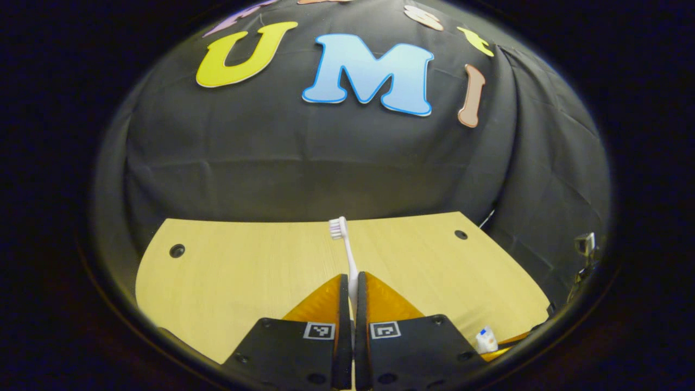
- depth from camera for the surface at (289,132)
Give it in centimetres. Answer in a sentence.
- The surface at (289,132) has a depth from the camera of 44.8 cm.
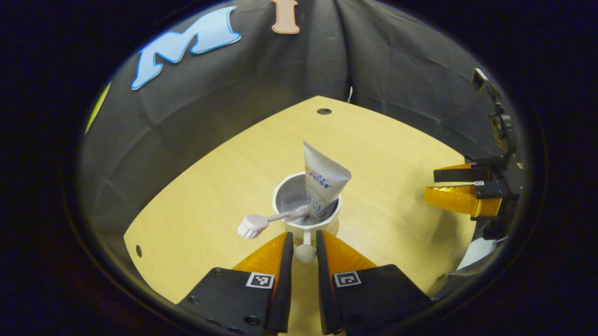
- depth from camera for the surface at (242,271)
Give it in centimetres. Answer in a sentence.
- The surface at (242,271) has a depth from the camera of 6.3 cm.
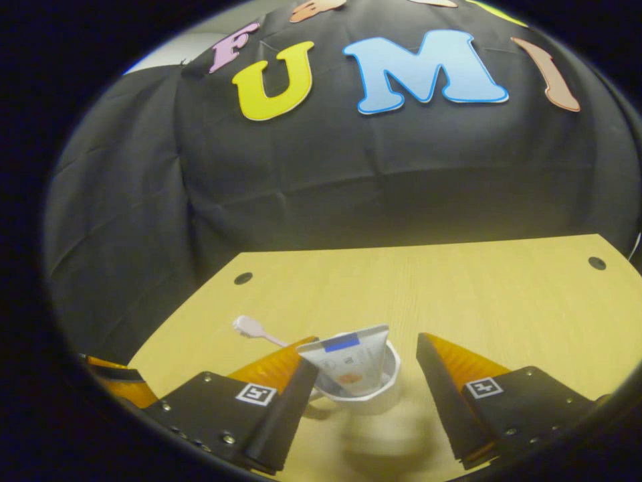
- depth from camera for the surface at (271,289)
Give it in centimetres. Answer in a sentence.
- The surface at (271,289) has a depth from the camera of 43.0 cm.
